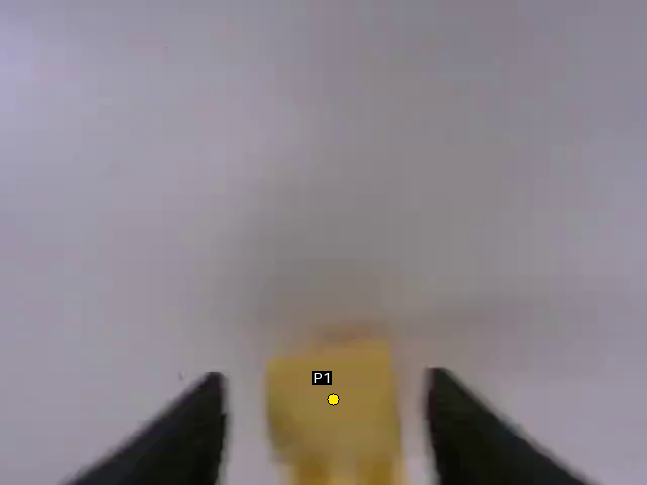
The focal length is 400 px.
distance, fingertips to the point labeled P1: 0.6 centimeters
